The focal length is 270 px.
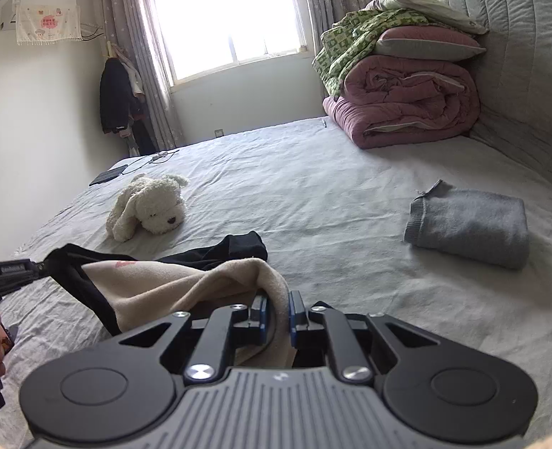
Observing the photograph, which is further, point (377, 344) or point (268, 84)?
point (268, 84)

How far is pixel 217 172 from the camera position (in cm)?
88.5

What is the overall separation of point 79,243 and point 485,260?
993 millimetres

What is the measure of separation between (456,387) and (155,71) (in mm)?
2789

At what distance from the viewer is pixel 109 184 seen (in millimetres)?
1280

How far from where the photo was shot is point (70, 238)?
2.386 ft

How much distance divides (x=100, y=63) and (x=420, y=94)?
9.507 feet

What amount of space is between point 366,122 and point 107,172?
1602 millimetres

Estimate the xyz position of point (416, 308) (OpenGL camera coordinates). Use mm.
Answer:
(169, -100, -278)

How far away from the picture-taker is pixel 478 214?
310 mm

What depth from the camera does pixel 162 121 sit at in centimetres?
232.3

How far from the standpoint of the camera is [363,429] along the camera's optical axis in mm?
37

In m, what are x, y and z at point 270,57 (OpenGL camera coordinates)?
(-0.050, 1.551, -2.121)

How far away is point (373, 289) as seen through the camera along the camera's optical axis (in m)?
0.323

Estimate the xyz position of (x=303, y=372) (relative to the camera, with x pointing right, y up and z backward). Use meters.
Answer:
(0.007, -0.035, -0.056)

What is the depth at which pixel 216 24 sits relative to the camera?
2032mm

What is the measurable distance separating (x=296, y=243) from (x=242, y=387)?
15.77 inches

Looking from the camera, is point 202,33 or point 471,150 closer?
point 471,150

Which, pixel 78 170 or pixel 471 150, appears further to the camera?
pixel 78 170

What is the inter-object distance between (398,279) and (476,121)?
81.5cm

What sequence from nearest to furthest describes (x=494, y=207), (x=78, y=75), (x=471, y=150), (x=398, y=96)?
1. (x=494, y=207)
2. (x=471, y=150)
3. (x=398, y=96)
4. (x=78, y=75)

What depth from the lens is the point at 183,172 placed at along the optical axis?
3.285 feet

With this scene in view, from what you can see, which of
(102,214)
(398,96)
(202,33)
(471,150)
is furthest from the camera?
(202,33)
